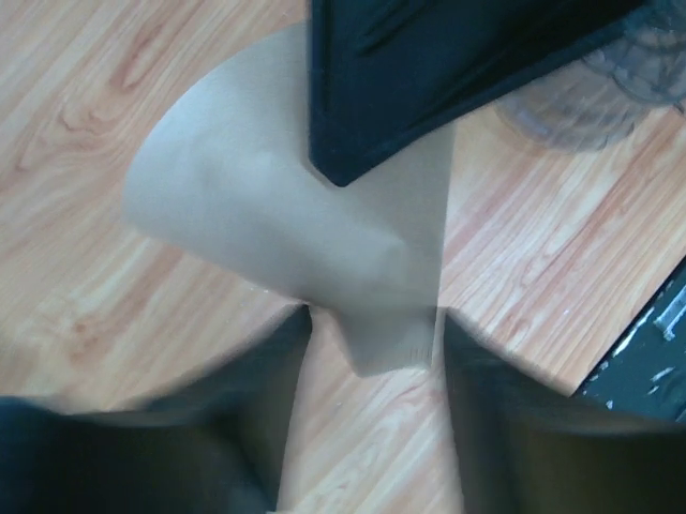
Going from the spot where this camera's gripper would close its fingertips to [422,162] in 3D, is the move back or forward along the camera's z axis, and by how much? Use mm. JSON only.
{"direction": "back", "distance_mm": 24}

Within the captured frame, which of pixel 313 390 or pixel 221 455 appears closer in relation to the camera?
pixel 221 455

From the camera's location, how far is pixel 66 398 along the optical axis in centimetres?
31.0

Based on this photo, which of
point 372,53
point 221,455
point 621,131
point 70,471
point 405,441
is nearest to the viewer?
point 70,471

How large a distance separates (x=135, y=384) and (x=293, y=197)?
236mm

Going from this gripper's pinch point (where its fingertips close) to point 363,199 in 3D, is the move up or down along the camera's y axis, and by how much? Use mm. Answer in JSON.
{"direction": "up", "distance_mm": 35}

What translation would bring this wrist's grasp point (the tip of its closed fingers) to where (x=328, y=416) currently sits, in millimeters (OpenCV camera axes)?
(-18, 86, 157)

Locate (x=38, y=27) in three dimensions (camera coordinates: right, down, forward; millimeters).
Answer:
(-195, -147, 309)

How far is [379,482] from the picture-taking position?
0.305 m

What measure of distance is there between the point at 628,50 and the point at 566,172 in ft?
0.382

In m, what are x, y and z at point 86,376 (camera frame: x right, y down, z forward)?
(-0.166, 0.078, 0.310)

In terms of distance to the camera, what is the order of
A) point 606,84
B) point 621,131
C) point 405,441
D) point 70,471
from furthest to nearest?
1. point 405,441
2. point 621,131
3. point 606,84
4. point 70,471

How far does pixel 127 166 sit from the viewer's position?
30.7 centimetres

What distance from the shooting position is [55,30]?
309 millimetres

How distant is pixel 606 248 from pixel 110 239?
32.7 cm

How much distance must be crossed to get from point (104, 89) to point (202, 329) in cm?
16.7

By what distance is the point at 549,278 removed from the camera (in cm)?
30.1

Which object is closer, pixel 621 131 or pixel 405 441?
pixel 621 131

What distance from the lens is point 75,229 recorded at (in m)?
0.309

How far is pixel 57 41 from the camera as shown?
30.9cm

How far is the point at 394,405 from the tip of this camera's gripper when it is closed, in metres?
0.177

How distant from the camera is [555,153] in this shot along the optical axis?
0.984 ft

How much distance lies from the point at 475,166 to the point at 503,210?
34 mm

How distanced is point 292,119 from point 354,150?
20mm

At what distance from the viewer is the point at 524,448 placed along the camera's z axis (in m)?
0.063

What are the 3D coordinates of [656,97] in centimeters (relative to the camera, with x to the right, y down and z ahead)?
(14.8, -7.5, 20.8)

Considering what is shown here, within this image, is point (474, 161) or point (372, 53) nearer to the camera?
point (372, 53)
